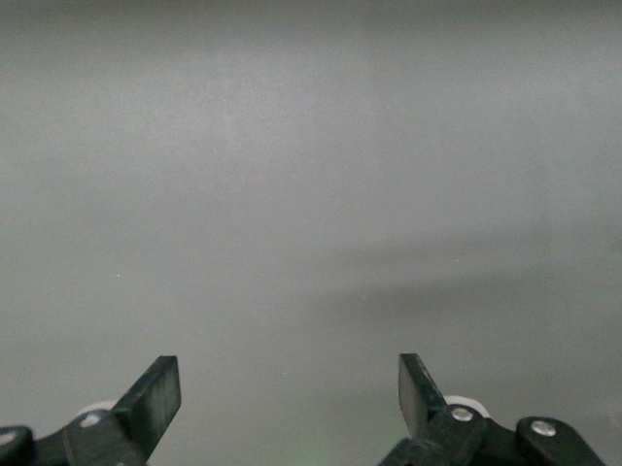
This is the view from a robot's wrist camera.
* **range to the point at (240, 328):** 61 cm
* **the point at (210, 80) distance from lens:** 54 cm
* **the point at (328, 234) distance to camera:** 58 cm
